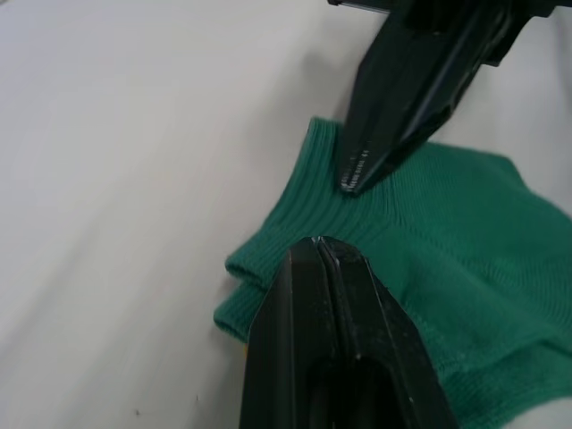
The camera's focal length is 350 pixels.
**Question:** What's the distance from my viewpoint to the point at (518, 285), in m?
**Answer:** around 0.108 m

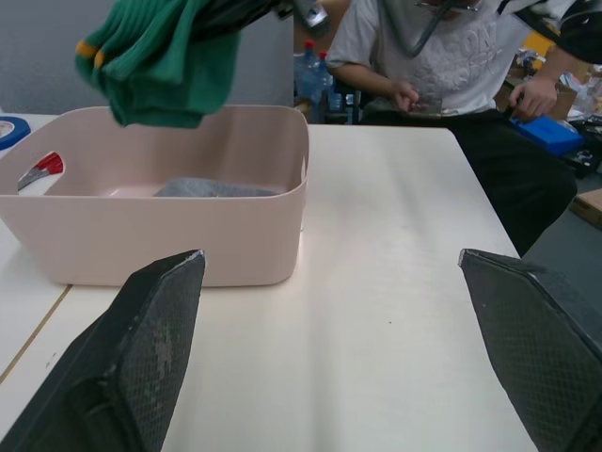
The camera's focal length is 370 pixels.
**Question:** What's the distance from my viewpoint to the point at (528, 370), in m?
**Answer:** around 0.071 m

